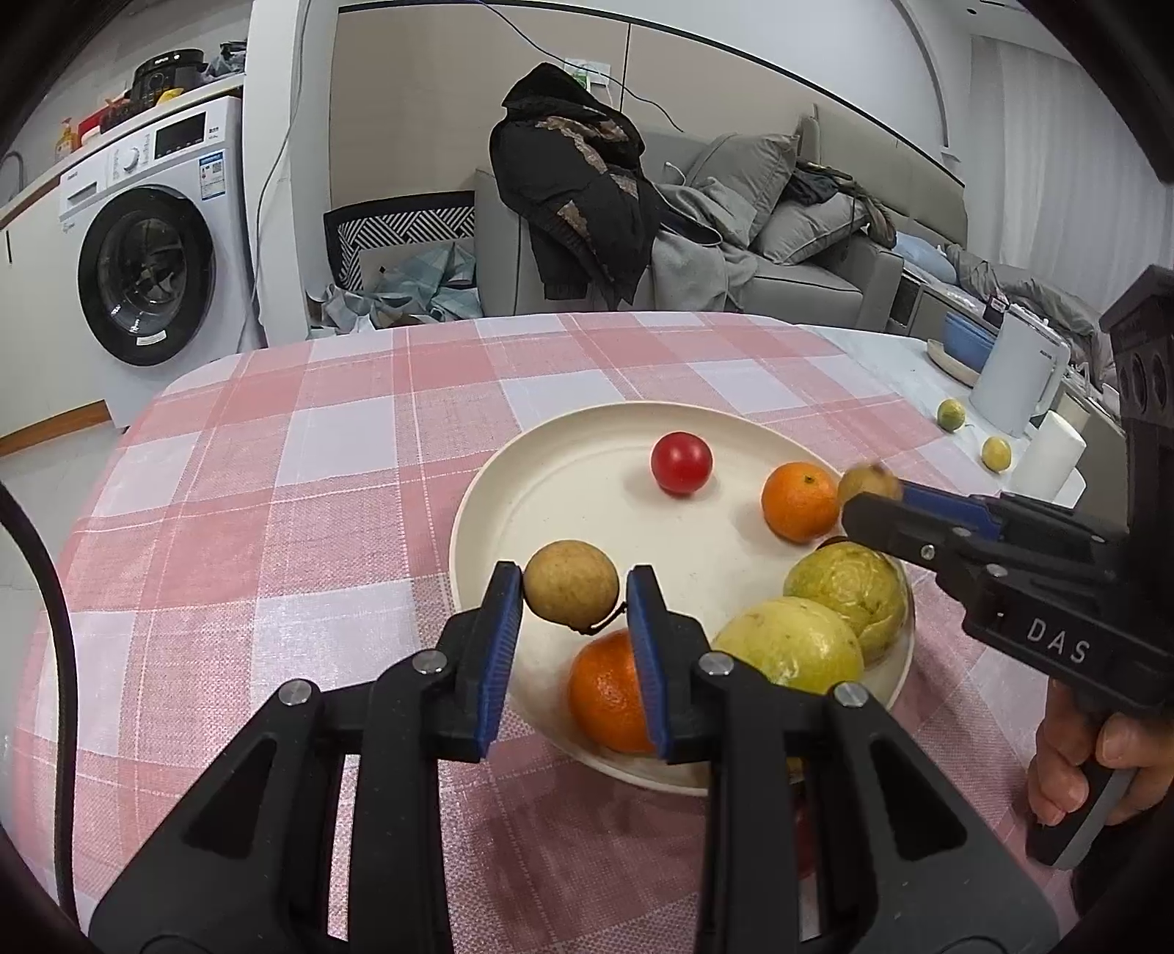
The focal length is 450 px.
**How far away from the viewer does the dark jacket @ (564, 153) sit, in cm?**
74.1 centimeters

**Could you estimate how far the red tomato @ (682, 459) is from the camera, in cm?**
20.8 centimeters

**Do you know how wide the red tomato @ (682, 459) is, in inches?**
1.2 inches

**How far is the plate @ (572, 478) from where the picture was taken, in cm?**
21.9 centimeters

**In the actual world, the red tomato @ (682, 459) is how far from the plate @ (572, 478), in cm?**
5.4 centimeters

